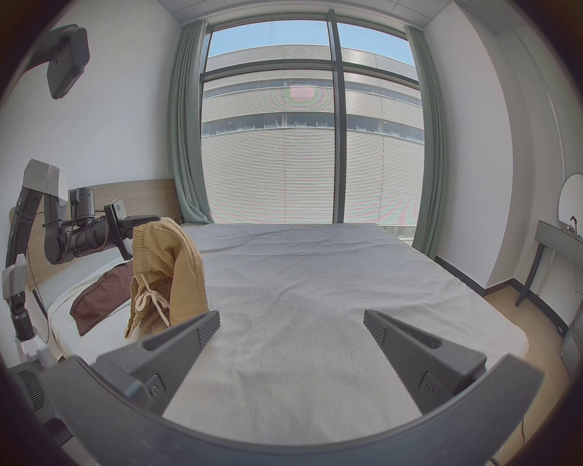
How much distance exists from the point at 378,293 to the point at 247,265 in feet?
1.84

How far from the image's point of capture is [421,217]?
1.32m

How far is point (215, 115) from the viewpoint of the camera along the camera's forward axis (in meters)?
1.24

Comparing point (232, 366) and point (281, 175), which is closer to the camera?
point (232, 366)

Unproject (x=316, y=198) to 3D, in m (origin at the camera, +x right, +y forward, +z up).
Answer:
(0.250, 1.514, 0.340)

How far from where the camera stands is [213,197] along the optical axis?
1458mm

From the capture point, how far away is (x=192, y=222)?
140.9 centimetres

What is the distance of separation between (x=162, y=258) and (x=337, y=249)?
80.8cm

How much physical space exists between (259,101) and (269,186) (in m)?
0.86

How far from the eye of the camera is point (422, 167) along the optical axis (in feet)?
4.14

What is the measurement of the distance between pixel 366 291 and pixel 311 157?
1283mm

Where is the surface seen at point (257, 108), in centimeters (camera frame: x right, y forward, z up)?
(-32.7, 124.3, 118.5)

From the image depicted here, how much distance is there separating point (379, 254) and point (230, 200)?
1.36 m

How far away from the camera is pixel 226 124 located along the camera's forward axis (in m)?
1.27

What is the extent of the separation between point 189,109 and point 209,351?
181.6cm

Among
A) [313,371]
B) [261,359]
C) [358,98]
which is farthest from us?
[358,98]

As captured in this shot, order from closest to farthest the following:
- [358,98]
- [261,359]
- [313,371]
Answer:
[313,371]
[261,359]
[358,98]

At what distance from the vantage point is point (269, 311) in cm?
44.0

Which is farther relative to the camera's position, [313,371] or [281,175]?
[281,175]

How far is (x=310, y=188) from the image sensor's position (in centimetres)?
148.4

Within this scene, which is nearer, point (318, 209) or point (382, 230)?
point (382, 230)

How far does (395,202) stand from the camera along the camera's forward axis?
1394 mm

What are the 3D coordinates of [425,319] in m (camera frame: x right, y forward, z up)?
(0.395, 0.336, -0.255)
